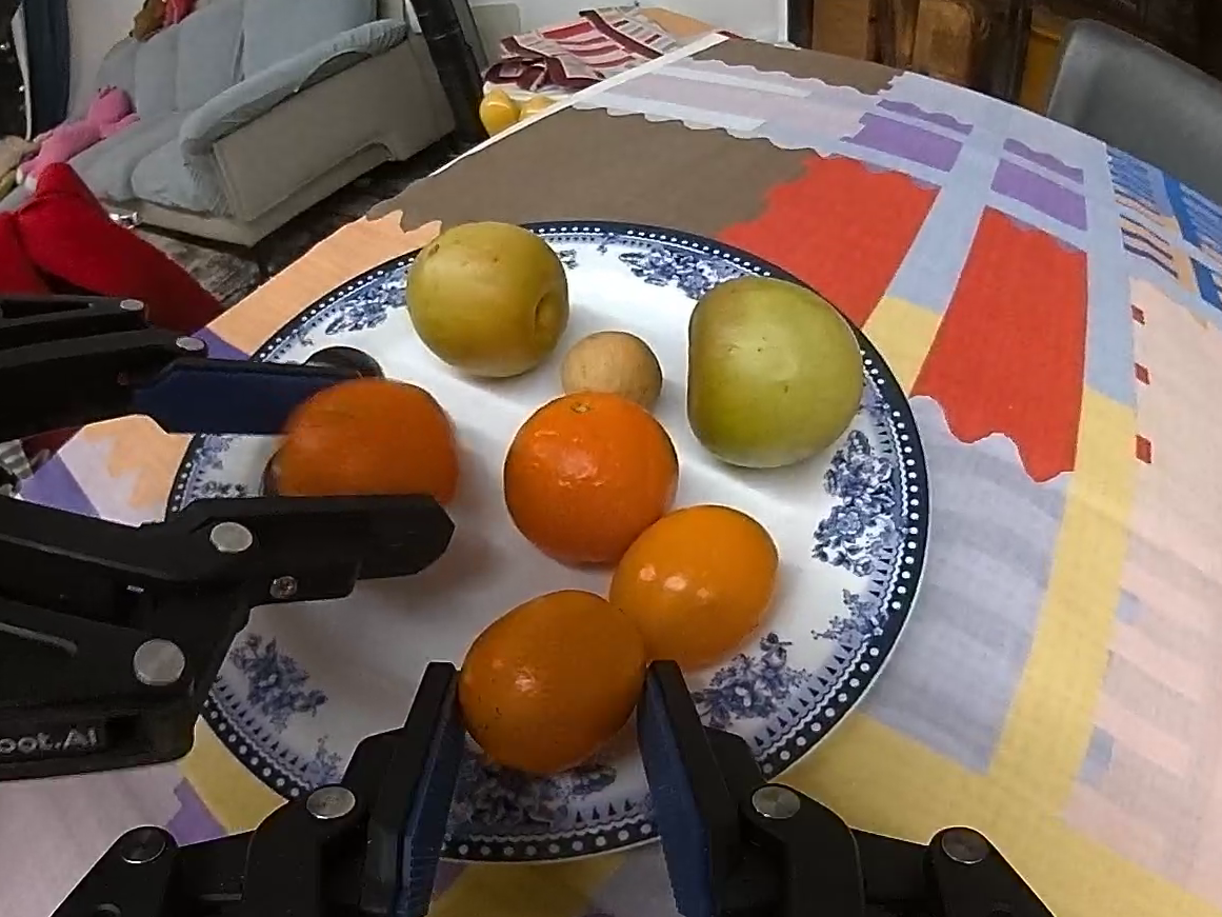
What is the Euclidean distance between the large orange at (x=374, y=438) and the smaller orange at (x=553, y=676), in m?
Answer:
The distance is about 0.063 m.
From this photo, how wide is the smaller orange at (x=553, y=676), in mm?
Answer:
About 35 mm, judging by the image.
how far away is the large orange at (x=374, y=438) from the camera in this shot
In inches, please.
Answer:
It's roughly 5.2 in from the lens.
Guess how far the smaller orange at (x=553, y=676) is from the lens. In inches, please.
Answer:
The depth is 4.1 in.
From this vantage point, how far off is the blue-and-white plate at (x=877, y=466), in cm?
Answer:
The camera is 15.3 cm from the blue-and-white plate at (x=877, y=466).
